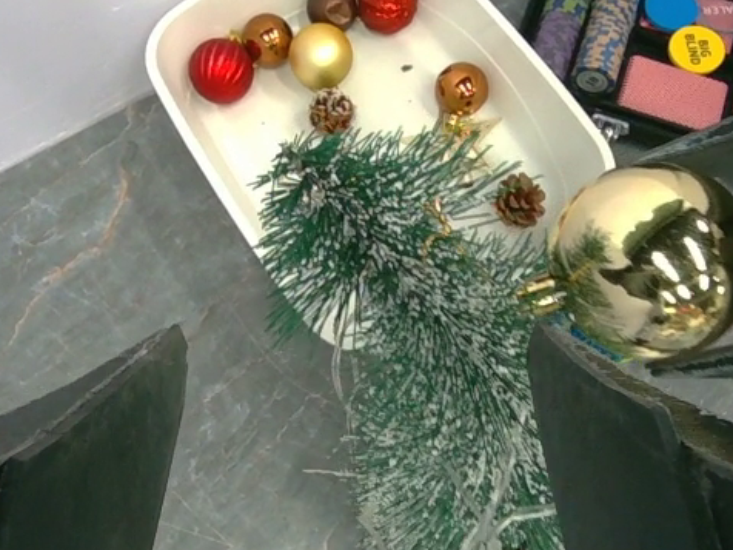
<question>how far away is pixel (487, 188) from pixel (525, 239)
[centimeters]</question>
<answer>Approximately 5.6 cm.</answer>
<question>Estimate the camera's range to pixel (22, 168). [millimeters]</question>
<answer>Approximately 597 mm.</answer>
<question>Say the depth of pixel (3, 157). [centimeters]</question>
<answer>Approximately 59.1 cm.</answer>
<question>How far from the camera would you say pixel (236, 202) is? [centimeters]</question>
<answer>Approximately 50.4 cm.</answer>
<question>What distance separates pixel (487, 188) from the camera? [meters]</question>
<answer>Approximately 0.581 m.</answer>
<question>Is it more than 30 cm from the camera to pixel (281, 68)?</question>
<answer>Yep.</answer>
